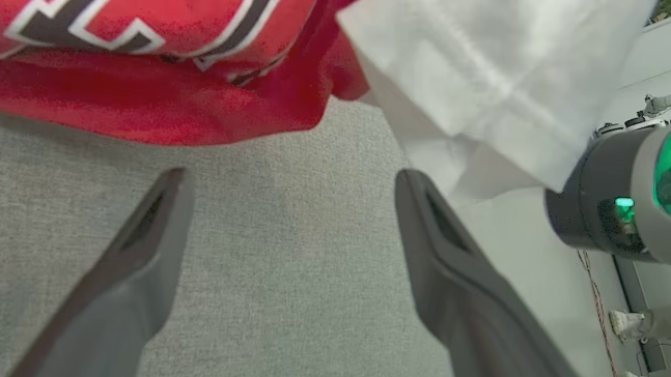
viewer distance to the spot at (208, 6) (centimeters)	12.5
the spot at (123, 169) z distance from camera (centimeters)	17.0
point-to-point distance the spot at (665, 184)–the spot at (229, 358) (centimeters)	16.5
the spot at (229, 358) depth estimate (centimeters)	21.0
the spot at (74, 232) depth estimate (centimeters)	15.3
the spot at (256, 341) distance to camera (centimeters)	22.4
the spot at (270, 250) camera range (centimeters)	23.3
depth of the spot at (665, 184) (centimeters)	15.6
